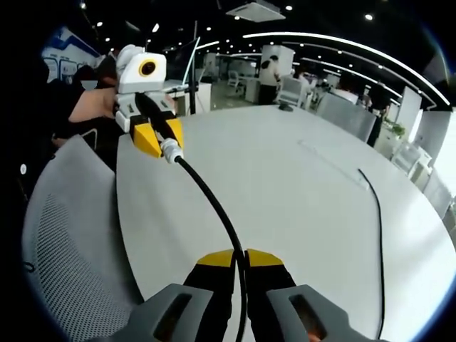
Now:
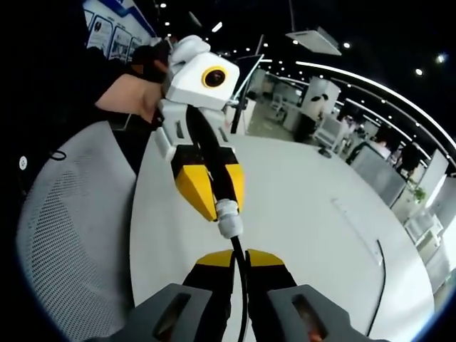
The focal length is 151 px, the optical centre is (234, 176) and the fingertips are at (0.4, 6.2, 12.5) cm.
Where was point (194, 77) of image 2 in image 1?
[134, 72]
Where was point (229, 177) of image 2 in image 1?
[169, 127]
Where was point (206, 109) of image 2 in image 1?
[149, 92]
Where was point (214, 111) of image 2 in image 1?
[155, 91]
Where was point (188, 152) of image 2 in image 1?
[137, 119]
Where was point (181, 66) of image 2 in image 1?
[124, 68]
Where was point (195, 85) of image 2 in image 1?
[136, 77]
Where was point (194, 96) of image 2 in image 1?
[138, 85]
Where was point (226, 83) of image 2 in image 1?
[157, 68]
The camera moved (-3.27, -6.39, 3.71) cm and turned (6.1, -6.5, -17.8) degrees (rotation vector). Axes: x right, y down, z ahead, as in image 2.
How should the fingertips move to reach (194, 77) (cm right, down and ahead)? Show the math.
Same point in image 1: (134, 72)
Lens distortion: too large to triangulate
Depth: about 13.5 cm
Right of the camera: about -4.4 cm
Down from the camera: about -10.9 cm
Offset = (right, down, depth) - fingertips = (-4.4, -10.9, 13.5) - (0.4, 6.2, 12.5) = (-4.8, -17.1, 1.0) cm
If I closed now, would that point be between the fingertips? no
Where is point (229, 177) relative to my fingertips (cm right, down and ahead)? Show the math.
Same point in image 1: (169, 127)
Lens distortion: too large to triangulate
Depth: about 14.3 cm
Right of the camera = (x - centre x) * depth / focal length = (229 - 234) * 14.3 / 151 = -0.5 cm
Down from the camera = (y - centre y) * depth / focal length = (177 - 176) * 14.3 / 151 = 0.1 cm
Offset = (right, down, depth) - fingertips = (-0.5, 0.1, 14.3) - (0.4, 6.2, 12.5) = (-0.9, -6.1, 1.8) cm
If I closed now, would that point be between the fingertips? no
